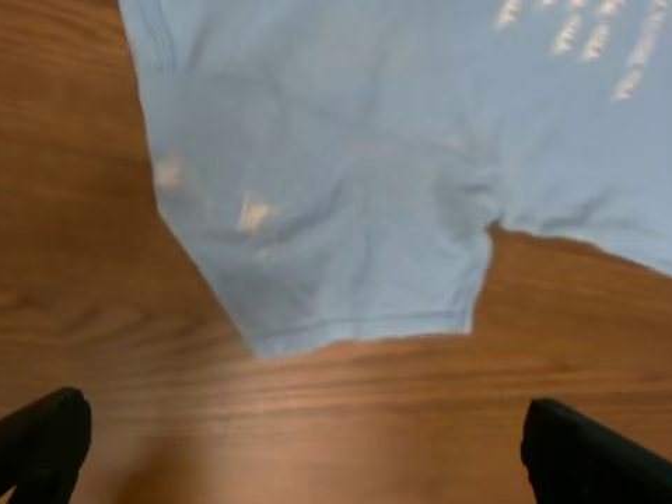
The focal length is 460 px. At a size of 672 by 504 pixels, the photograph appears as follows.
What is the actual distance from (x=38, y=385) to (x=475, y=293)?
0.282 meters

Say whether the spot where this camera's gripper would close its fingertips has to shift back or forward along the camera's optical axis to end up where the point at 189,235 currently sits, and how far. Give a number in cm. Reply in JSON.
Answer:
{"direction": "forward", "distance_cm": 16.8}

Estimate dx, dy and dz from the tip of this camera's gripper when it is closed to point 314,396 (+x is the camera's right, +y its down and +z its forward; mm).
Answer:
(-8, 63, 208)

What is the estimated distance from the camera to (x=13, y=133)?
0.762 feet

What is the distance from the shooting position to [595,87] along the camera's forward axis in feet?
0.945

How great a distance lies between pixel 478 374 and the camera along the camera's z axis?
1.055 feet

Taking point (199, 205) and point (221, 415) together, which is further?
point (221, 415)

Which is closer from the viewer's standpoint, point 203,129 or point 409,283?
point 203,129

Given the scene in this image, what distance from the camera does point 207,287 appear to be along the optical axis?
0.272m

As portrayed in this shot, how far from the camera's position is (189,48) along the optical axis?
9.42 inches

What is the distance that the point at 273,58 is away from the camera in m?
0.249

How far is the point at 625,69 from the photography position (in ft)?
0.949

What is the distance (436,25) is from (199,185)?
0.534 feet

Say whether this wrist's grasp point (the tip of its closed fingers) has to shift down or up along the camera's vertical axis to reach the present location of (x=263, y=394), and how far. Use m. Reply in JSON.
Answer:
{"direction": "down", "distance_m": 0.059}

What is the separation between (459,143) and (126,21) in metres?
0.198

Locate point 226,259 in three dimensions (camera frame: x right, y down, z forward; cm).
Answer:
(-6.6, 0.5, 27.0)

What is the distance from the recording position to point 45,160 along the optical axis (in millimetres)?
238

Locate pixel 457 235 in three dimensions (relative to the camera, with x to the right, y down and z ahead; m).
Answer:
(0.076, -0.010, 0.294)

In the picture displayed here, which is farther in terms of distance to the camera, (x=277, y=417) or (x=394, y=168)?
(x=277, y=417)

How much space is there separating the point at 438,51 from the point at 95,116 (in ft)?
0.642

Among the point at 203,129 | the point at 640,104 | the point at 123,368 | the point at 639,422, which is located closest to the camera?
the point at 203,129

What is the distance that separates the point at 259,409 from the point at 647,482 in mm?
261

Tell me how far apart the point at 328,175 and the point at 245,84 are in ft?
0.226

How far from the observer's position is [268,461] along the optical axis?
0.308m

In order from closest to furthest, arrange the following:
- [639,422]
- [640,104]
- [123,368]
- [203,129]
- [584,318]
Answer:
[203,129]
[123,368]
[640,104]
[584,318]
[639,422]

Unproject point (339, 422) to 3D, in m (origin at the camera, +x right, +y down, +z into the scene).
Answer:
(0.002, 0.116, 0.311)

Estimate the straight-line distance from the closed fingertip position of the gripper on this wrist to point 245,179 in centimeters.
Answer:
18.8
